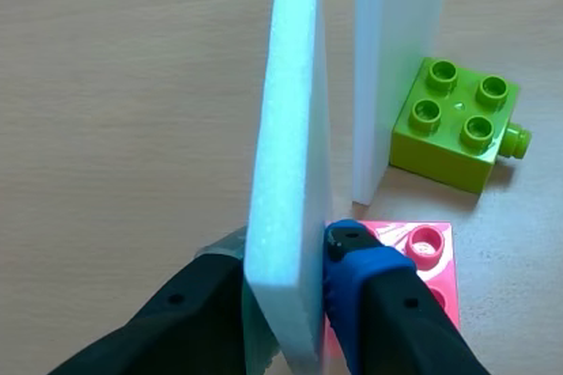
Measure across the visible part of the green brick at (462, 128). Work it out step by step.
Actual size ≈ 3.7 cm
Edge pixels: (443, 184), (481, 73)
Apparent size = √((481 − 443)² + (184 − 73)²) = 117 px
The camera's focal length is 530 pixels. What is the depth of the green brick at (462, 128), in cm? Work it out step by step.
Depth = focal length × actual size ÷ apparent size = 530 × 3.7 ÷ 117 = 16.8 cm
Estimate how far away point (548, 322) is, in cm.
15.9
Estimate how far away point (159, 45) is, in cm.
20.9
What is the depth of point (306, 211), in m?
0.080
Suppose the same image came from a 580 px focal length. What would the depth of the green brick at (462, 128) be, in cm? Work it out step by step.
Depth = focal length × actual size ÷ apparent size = 580 × 3.7 ÷ 117 = 18.3 cm
